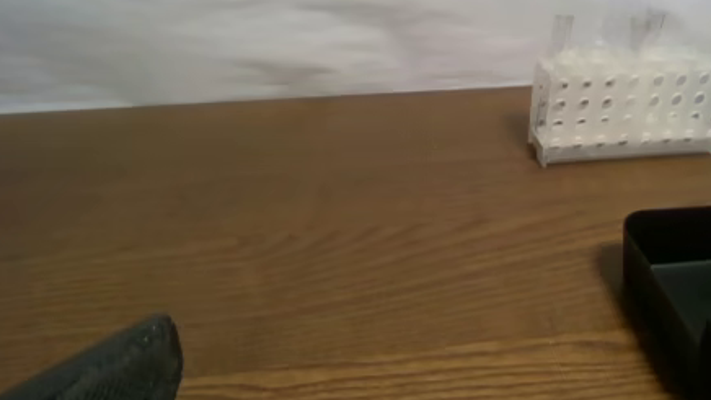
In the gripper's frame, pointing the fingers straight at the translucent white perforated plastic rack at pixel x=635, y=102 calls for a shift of 16.7 centimeters to the right and 9.2 centimeters down.
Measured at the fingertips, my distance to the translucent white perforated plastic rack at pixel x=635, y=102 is 42.0 centimeters.
